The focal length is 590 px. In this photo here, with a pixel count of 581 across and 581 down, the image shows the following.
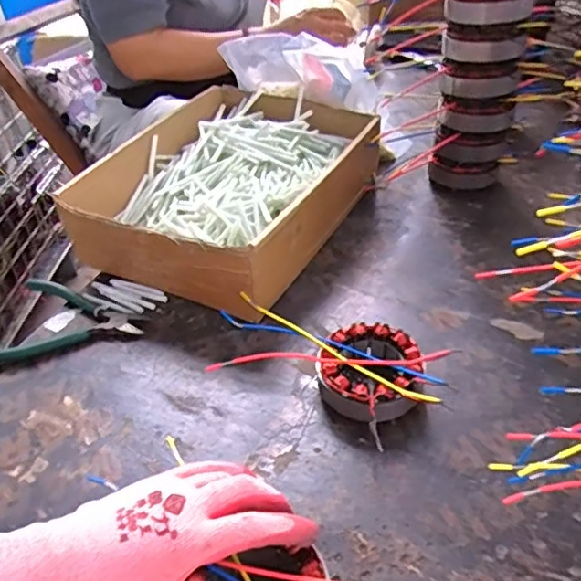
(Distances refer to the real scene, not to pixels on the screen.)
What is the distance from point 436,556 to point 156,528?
189 mm

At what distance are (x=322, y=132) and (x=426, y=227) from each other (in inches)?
7.03

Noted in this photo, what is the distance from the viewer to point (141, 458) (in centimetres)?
46.8

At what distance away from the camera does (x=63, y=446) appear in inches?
18.89

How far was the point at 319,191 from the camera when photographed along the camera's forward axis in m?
0.601

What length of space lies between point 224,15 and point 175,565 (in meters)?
0.920

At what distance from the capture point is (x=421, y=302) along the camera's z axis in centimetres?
58.7

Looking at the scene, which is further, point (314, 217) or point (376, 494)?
point (314, 217)

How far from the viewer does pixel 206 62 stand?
1.002 m

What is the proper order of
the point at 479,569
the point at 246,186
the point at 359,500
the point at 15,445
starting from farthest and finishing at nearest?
the point at 246,186
the point at 15,445
the point at 359,500
the point at 479,569

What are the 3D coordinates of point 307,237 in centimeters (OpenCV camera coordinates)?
(1.8, -5.6, 61.6)

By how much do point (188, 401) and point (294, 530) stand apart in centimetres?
18.6

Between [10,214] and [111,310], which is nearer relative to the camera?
[111,310]

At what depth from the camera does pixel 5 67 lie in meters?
1.136

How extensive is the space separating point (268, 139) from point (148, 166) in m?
0.147

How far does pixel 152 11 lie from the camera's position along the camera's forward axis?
3.049 ft

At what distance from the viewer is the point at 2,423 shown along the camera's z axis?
1.635 feet

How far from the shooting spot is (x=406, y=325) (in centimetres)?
56.1

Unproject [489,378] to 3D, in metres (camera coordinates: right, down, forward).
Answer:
(0.171, 0.076, 0.509)

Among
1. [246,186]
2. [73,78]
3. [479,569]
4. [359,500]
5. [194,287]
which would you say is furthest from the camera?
[73,78]

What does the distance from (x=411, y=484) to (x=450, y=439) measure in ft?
0.174

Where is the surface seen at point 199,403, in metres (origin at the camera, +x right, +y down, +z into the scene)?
(-0.077, 0.096, 0.503)

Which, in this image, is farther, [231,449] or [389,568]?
[231,449]
